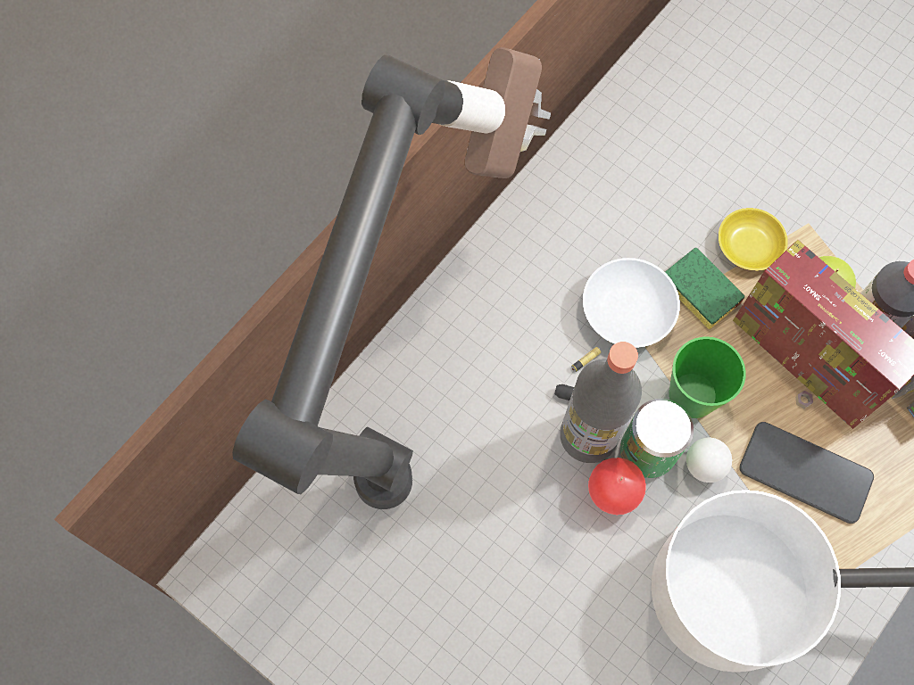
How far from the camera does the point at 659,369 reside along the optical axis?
1510mm

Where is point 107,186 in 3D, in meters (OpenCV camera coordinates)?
(-0.765, -0.341, 2.490)

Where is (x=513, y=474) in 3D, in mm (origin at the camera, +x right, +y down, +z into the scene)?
(73, 169, 1457)

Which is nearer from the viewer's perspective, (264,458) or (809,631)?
(264,458)

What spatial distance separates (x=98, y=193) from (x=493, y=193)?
3.670 feet

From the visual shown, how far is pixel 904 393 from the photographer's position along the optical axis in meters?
1.49

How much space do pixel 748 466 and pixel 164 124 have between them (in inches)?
64.27

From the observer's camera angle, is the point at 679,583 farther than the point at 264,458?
Yes

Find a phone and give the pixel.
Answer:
(807, 472)

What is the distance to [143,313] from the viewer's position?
2385 millimetres

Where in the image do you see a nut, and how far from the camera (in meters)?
(807, 396), 1.493 meters

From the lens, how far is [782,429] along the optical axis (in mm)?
1475

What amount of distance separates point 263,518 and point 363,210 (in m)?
0.57

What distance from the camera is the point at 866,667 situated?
2148 mm

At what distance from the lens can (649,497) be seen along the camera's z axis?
1449mm

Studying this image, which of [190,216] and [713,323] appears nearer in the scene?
[713,323]

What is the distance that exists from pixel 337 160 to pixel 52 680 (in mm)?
1212

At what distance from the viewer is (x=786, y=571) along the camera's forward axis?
1413 mm

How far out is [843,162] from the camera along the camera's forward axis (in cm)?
162.5
